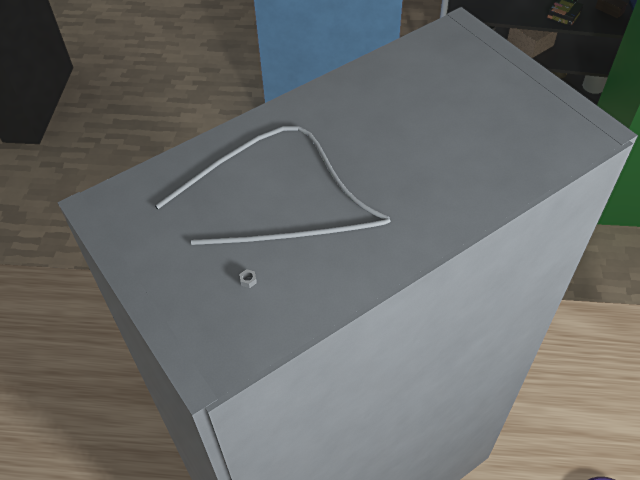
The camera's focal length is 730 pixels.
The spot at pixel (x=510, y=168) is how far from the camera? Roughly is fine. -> about 50 cm
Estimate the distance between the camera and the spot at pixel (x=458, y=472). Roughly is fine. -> about 96 cm
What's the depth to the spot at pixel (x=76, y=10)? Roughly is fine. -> about 280 cm
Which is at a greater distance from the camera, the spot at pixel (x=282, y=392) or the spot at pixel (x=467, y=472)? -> the spot at pixel (x=467, y=472)
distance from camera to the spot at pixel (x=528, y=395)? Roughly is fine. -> about 107 cm
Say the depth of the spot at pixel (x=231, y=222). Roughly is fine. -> about 48 cm
